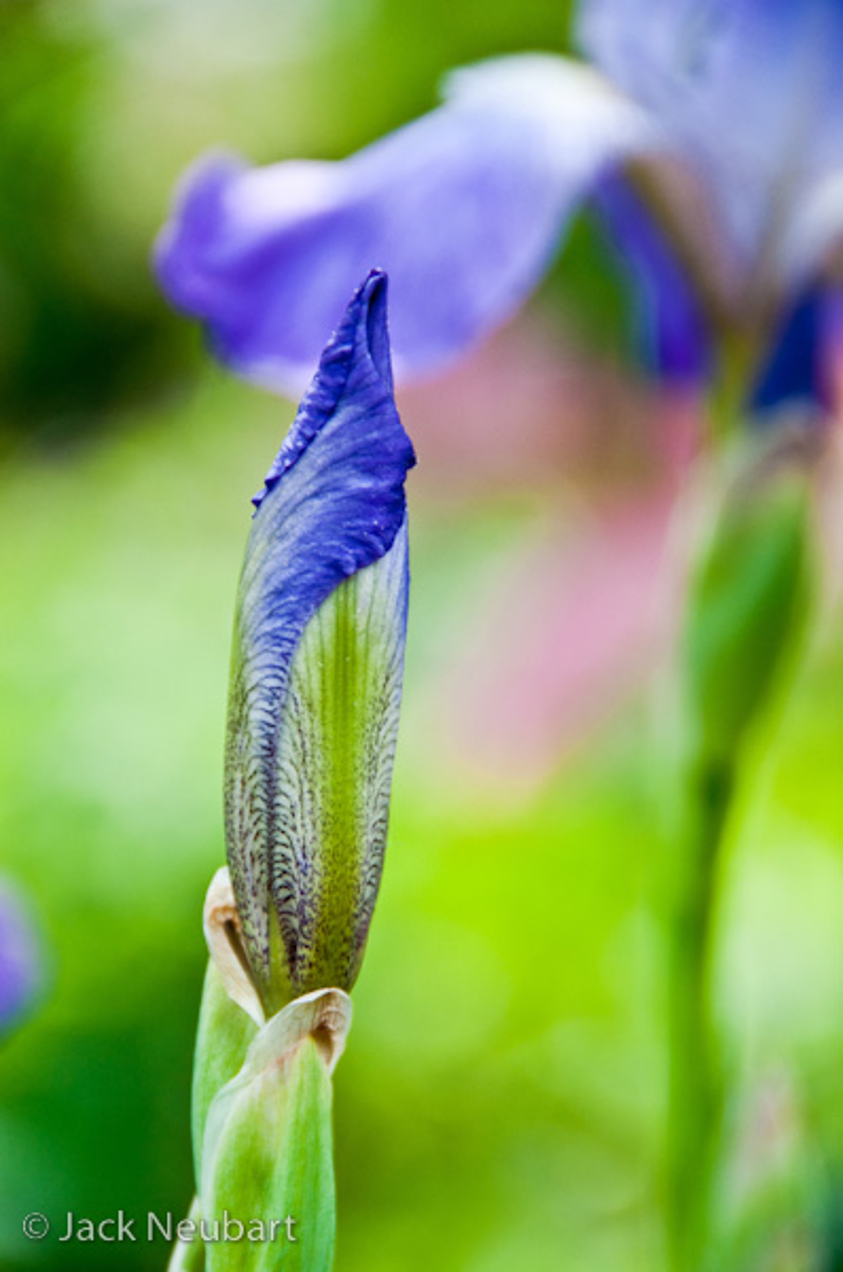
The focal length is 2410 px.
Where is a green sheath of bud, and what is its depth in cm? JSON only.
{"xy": [217, 1052], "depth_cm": 21.9}
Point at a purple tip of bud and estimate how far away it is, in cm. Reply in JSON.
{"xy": [339, 372], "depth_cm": 20.3}
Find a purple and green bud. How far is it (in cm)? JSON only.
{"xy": [320, 673], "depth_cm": 20.8}
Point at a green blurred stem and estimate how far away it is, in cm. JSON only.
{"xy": [693, 1020], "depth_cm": 30.9}
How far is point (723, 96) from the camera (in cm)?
35.4
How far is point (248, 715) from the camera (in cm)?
20.9
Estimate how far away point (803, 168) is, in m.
0.35
